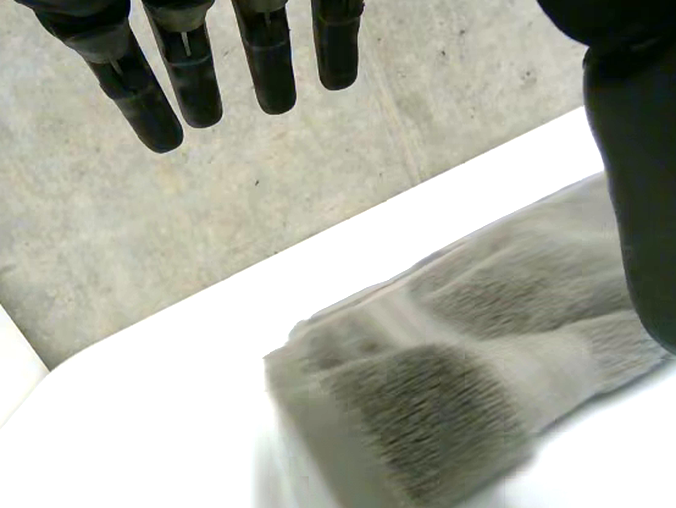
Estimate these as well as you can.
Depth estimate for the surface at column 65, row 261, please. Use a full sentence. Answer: The range from the camera to the surface at column 65, row 261 is 0.619 metres.
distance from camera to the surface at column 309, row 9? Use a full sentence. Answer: The depth of the surface at column 309, row 9 is 0.616 metres.
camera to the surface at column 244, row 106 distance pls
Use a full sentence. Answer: The range from the camera to the surface at column 244, row 106 is 0.625 metres.
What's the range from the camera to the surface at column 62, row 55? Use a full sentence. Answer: Measured from the camera, the surface at column 62, row 55 is 0.573 metres away.
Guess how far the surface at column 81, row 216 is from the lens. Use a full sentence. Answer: The estimated depth of the surface at column 81, row 216 from the camera is 0.613 metres.
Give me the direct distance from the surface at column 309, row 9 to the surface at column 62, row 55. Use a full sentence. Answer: In the real scene, the surface at column 309, row 9 and the surface at column 62, row 55 are separated by 0.302 metres, point to point.
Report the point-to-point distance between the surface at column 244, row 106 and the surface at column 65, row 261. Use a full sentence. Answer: The real-world distance between the surface at column 244, row 106 and the surface at column 65, row 261 is approximately 0.305 metres.
